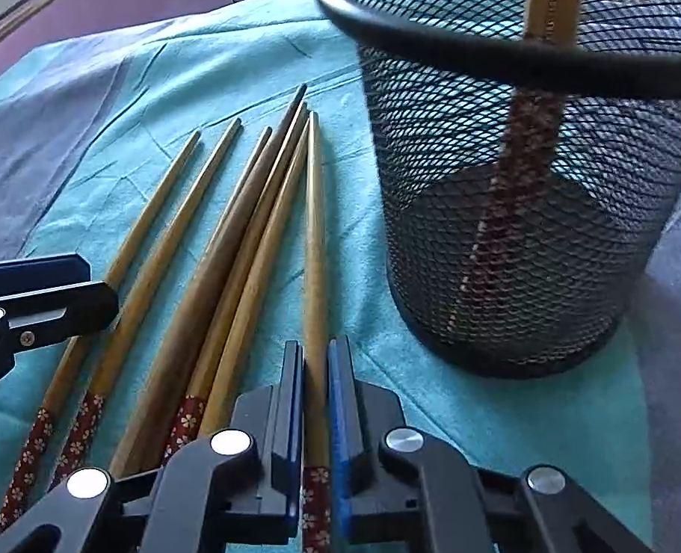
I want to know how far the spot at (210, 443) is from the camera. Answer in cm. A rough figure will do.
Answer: ~8 cm
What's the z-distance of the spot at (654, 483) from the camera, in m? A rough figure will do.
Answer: ~0.09 m
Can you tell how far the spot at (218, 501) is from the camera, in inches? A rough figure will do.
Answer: ~3 in
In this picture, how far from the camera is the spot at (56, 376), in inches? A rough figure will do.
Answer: ~6 in
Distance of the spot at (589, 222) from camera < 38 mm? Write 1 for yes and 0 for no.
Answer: 0
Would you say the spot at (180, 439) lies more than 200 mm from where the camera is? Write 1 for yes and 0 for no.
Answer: 0
